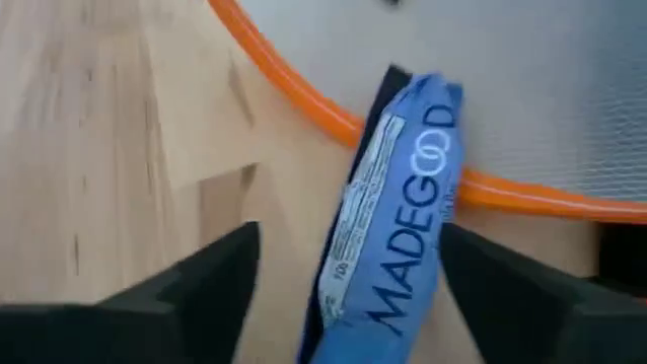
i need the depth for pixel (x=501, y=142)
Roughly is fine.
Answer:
Approx. 15 cm.
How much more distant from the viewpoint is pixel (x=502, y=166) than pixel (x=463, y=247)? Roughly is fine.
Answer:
Approx. 5 cm.
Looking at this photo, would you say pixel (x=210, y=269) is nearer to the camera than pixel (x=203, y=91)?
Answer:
Yes.
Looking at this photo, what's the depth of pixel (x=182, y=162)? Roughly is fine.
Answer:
Approx. 15 cm.
